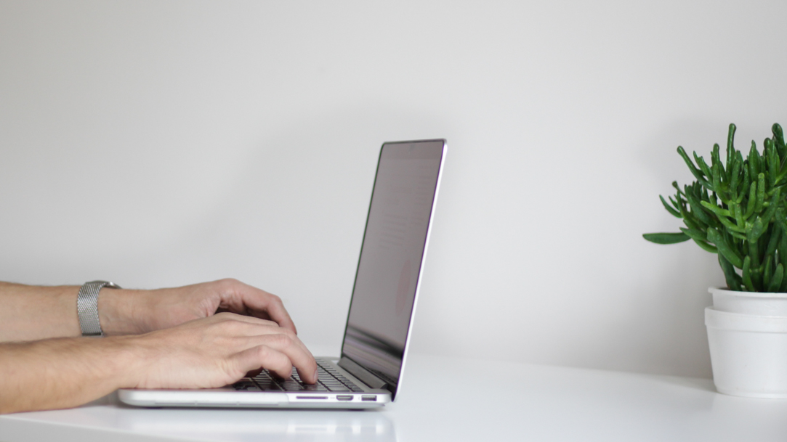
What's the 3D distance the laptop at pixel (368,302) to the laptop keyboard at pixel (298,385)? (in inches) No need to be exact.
5 inches

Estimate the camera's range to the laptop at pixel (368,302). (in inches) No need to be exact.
32 inches

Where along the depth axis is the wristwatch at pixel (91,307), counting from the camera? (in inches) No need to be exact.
35 inches

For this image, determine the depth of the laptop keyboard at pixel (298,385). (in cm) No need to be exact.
70 centimetres

